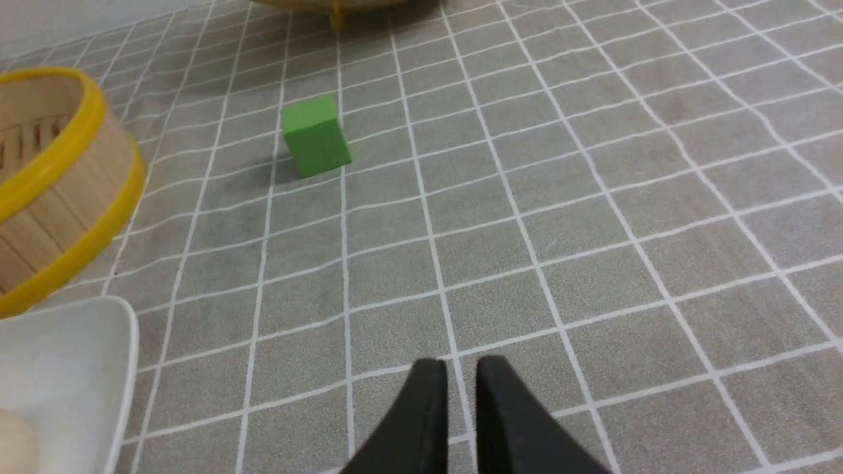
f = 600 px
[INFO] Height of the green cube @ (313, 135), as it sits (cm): 3.5
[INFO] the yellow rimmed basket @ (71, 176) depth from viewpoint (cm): 36.7
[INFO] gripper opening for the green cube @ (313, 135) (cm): 3.6
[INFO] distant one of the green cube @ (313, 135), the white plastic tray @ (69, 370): green cube
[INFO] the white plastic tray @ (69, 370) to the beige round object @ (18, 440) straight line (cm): 5.5
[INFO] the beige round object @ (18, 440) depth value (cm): 25.1
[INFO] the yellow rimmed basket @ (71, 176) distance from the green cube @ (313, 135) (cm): 14.8
